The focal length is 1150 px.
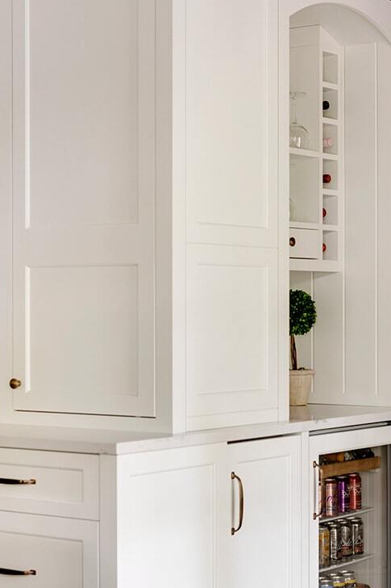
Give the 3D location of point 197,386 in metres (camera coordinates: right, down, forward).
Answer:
(0.00, 0.27, 3.30)

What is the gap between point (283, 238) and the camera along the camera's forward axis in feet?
11.9

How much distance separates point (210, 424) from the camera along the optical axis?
3.35 metres

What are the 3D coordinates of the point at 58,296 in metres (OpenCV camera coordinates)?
(-0.41, 0.01, 3.43)

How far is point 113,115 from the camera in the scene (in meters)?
3.33

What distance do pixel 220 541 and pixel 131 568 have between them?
387 mm

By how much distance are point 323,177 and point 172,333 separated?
4.13 ft

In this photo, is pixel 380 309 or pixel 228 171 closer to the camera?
pixel 228 171

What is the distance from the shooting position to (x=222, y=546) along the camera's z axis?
329 centimetres

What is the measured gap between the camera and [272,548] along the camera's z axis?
3488mm

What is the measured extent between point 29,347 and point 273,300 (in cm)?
77

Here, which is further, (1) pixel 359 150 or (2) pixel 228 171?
(1) pixel 359 150

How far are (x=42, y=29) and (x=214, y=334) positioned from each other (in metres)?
1.05

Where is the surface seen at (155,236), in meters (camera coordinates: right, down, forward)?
(-0.11, -0.16, 3.24)

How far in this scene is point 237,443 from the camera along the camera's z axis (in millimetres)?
3369

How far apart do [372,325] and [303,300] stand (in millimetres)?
363

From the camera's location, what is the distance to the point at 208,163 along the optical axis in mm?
3370

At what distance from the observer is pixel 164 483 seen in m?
3.09

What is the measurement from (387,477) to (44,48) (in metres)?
1.85

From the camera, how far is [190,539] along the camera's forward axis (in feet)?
10.4

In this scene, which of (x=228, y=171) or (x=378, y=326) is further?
(x=378, y=326)
